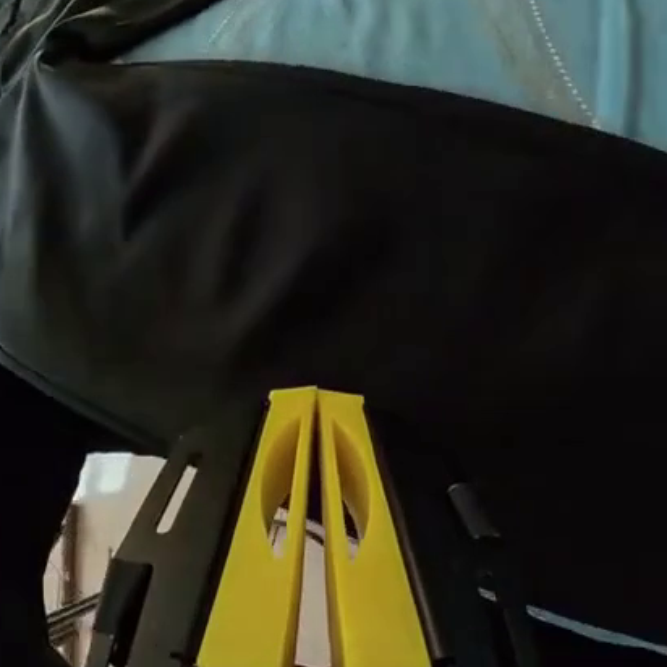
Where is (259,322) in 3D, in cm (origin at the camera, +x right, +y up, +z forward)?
(-3.8, 0.6, 23.4)

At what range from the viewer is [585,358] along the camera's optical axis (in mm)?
174

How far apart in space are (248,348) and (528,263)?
0.142 meters

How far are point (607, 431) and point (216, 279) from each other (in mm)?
209

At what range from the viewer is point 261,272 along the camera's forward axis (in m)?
0.238

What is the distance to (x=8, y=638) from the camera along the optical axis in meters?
0.271

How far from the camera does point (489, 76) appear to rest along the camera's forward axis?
0.720 feet

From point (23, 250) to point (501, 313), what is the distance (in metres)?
0.370

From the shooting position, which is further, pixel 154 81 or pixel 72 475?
pixel 72 475

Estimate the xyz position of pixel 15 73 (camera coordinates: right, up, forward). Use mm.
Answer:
(-359, 319, 411)

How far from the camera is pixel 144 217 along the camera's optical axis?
0.280 metres

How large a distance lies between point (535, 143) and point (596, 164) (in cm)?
3.0

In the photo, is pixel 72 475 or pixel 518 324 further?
pixel 72 475

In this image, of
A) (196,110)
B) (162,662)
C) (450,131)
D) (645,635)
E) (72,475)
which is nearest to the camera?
(162,662)

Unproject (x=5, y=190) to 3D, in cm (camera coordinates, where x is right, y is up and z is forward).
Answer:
(-31.5, 15.3, 36.9)

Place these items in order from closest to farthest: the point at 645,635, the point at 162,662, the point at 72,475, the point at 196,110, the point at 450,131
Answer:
the point at 162,662, the point at 645,635, the point at 450,131, the point at 196,110, the point at 72,475

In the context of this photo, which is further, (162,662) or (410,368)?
(410,368)

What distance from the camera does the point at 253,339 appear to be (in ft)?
0.765

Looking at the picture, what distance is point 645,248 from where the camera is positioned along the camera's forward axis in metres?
0.172

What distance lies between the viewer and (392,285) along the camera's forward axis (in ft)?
0.691

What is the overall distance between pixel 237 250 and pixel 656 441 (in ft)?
0.738

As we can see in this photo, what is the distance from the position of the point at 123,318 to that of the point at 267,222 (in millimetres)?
114

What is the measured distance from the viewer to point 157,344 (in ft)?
0.850
